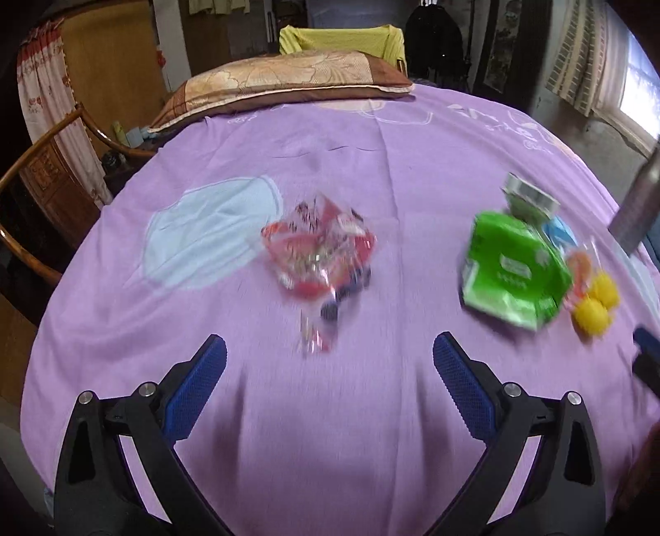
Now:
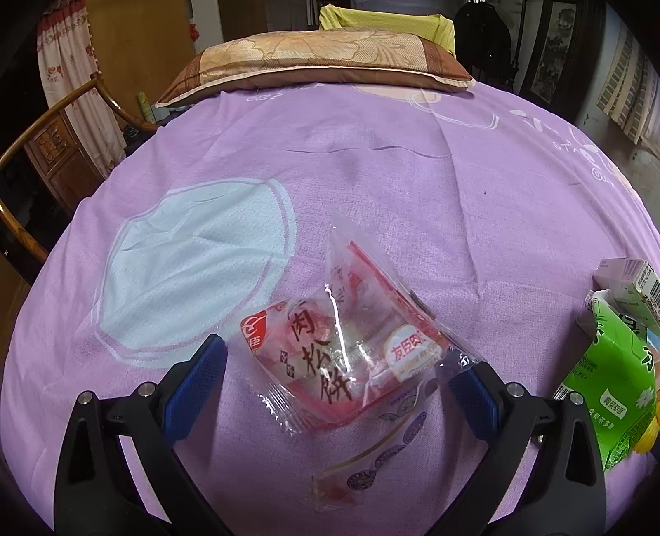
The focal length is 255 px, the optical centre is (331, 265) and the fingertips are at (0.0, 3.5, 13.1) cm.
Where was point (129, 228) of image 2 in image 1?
[159, 216]
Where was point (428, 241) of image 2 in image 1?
[366, 197]
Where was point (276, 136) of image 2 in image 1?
[259, 148]
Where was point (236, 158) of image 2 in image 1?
[233, 165]
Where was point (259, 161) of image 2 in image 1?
[250, 165]
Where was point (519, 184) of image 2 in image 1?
[441, 158]
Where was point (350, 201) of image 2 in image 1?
[315, 181]
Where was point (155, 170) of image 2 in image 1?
[168, 178]
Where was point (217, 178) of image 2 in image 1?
[223, 179]
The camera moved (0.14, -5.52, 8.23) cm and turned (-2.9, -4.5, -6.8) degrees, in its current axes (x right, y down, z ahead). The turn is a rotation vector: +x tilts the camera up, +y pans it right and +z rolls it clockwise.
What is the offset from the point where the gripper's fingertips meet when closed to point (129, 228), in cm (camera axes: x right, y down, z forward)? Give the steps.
Match in image 1: (159, 216)
Lens distortion: too large to triangulate
Depth by eye: about 15.5 cm
Right of the camera: about -16.2 cm
Down from the camera: about -3.0 cm
From the fingertips = (right, down, depth) - fingertips = (-16.2, -3.0, 15.5) - (0.0, 3.5, 13.1) = (-16.2, -6.5, 2.4) cm
Is that point where the fingertips would close? no
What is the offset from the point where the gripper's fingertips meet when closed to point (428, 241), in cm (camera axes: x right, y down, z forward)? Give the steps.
Match in image 1: (366, 197)
Lens distortion: small
With the camera's turn undone = (366, 197) rotated by (2.9, 4.5, 6.8) degrees = (396, 188)
Parallax in y = 188 - 241 = -53 px
Pixels from centre = 188 - 265 = -77 px
Depth = (focal length * move down - pixels from centre * move ahead) / parallax = (255 * (-5.52) - (-77) * 8.23) / (-53) = (-1407.6 - (-633.71)) / (-53) = -773.89 / (-53) = 14.6 cm
Right of the camera: about 5.9 cm
Down from the camera: about -1.4 cm
From the fingertips = (right, down, depth) - fingertips = (5.9, -1.4, 14.6) - (0.0, 3.5, 13.1) = (5.9, -4.9, 1.5) cm
Is that point where the fingertips would close? no
